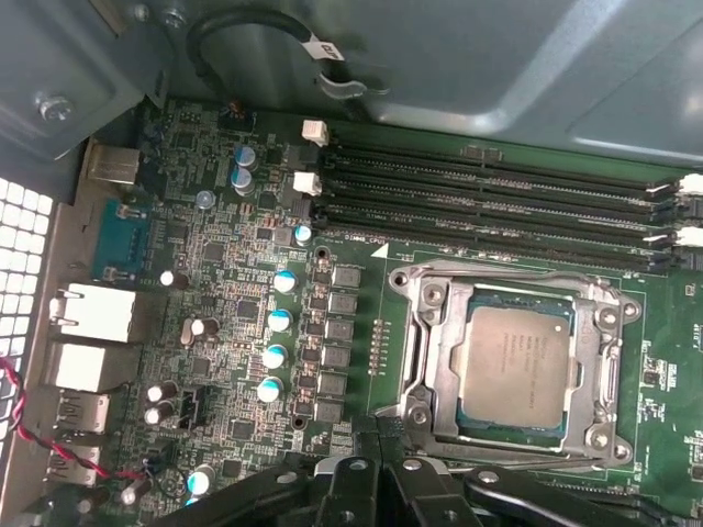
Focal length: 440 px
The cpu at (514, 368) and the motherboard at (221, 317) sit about 0.118 m from each other.
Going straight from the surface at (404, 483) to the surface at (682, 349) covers 0.147 m.
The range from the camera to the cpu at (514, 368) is 0.168 m.
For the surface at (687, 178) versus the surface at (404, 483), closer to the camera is the surface at (404, 483).
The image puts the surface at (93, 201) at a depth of 0.157 m.
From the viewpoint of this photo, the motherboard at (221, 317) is 0.175 m away.
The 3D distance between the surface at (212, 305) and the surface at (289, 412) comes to 0.053 m.
